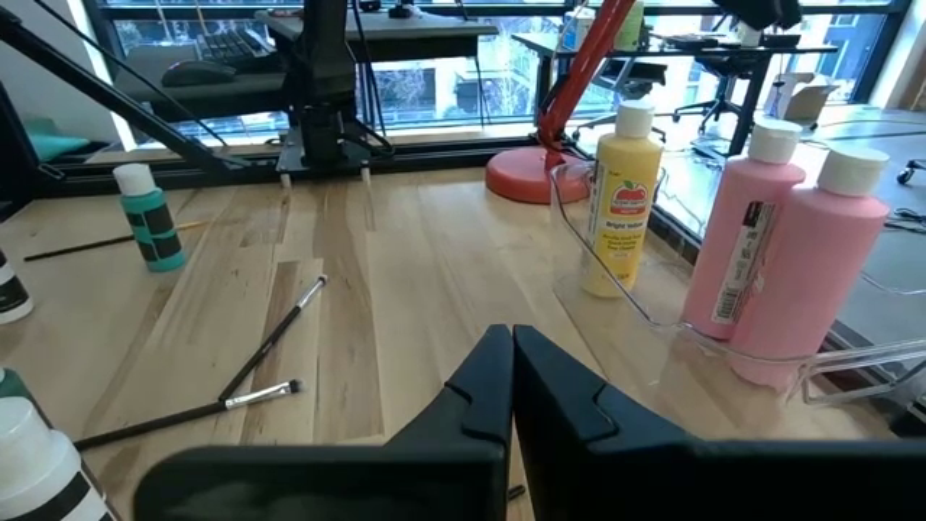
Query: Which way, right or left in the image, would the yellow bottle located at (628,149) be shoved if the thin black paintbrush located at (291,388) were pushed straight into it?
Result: right
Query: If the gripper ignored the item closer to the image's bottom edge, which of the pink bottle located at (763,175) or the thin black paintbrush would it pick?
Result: the pink bottle
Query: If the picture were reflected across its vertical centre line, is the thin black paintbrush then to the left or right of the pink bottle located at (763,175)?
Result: right
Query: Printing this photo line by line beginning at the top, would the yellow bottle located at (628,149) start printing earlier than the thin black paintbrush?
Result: yes
